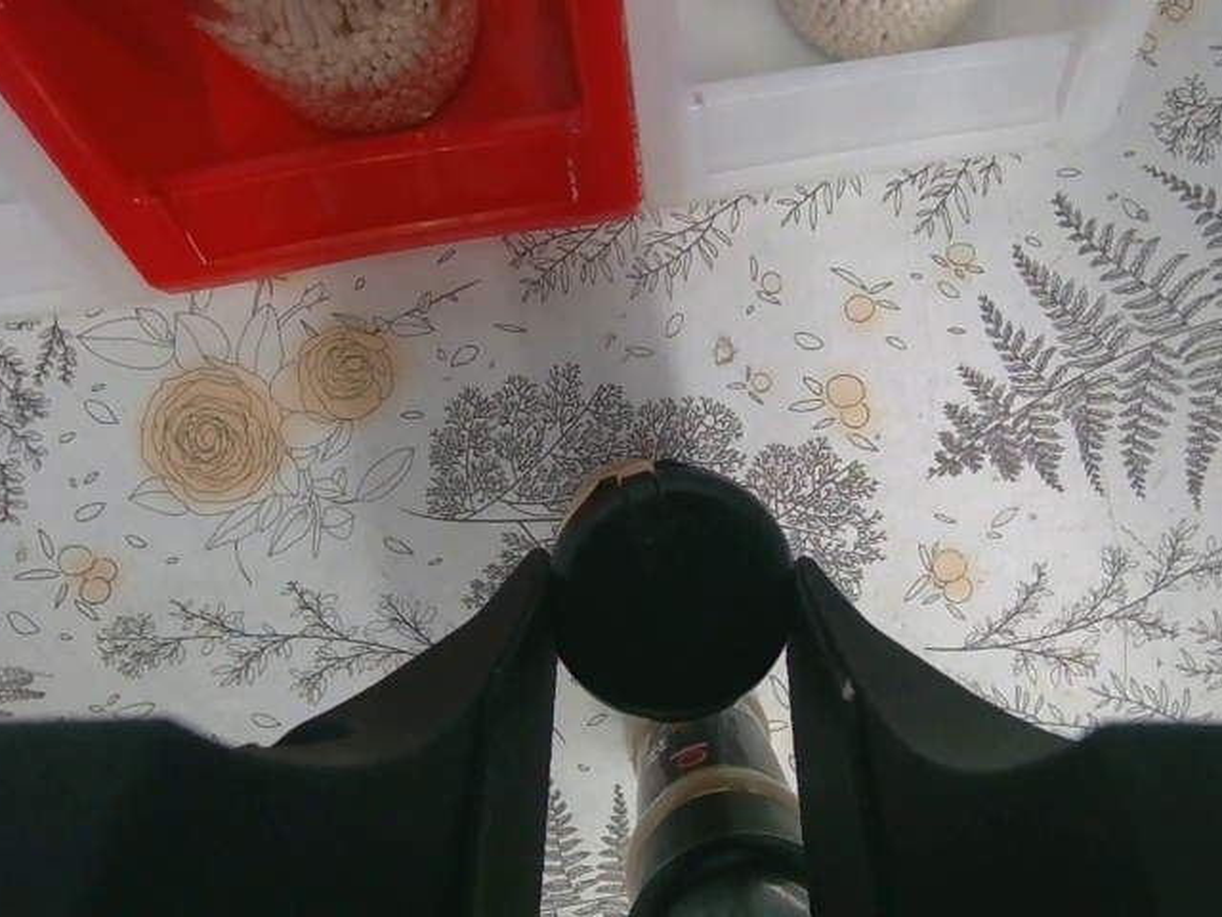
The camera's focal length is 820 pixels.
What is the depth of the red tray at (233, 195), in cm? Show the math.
Physical size: about 12.1 cm
Edges: (42, 145), (634, 145)
Apparent size = 634 - 42 = 592 px
Distance from the camera = focal length * physical size / apparent size = 820 * 12.1 / 592 = 16.8 cm
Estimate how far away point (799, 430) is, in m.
0.24
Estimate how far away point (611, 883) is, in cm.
24.0
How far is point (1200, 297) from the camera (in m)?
0.24
